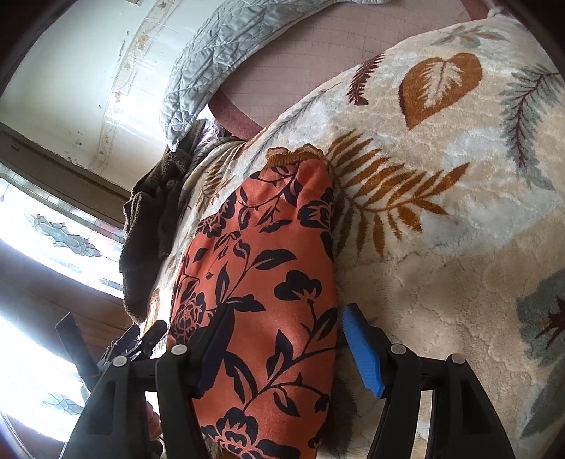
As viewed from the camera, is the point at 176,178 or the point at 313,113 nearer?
the point at 313,113

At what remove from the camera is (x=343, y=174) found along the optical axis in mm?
203

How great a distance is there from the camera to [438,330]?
9.7 centimetres

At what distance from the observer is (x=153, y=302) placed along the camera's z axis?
494 millimetres

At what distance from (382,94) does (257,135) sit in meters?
0.318

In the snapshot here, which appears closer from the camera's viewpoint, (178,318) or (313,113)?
(178,318)

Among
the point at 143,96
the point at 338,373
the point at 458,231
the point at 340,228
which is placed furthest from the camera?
the point at 143,96

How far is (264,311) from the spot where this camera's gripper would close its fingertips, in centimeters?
2.0

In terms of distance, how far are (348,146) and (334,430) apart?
25.9 centimetres

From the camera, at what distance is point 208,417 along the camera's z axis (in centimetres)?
11.7

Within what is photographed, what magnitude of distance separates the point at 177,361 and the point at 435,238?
0.511ft

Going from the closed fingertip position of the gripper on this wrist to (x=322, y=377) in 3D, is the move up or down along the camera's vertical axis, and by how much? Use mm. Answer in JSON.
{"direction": "down", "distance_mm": 40}

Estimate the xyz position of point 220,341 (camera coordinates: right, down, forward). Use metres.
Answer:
(-0.032, 0.044, 0.095)

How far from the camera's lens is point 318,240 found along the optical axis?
0.512 feet

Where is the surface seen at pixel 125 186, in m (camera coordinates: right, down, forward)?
(-0.945, -0.365, 0.977)

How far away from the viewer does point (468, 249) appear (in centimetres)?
10.0

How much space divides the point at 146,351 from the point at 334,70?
1.827ft

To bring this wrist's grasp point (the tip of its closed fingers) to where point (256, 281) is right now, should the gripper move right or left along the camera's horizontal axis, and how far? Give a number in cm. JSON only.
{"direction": "left", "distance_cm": 2.3}

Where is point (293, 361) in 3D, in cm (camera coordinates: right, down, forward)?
(0.4, 6.7, 11.7)

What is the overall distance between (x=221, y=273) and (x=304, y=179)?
0.366 ft

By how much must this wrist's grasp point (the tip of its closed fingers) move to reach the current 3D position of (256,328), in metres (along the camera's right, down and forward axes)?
(-0.022, 0.018, 0.012)

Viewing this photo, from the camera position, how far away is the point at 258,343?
0.445 feet

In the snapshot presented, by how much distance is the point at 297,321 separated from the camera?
0.128 m

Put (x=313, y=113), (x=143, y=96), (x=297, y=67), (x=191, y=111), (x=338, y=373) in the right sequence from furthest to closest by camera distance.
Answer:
(x=143, y=96)
(x=191, y=111)
(x=297, y=67)
(x=313, y=113)
(x=338, y=373)

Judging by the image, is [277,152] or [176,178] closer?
[277,152]

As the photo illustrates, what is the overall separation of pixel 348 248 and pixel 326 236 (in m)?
0.024

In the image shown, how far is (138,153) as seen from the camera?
863 mm
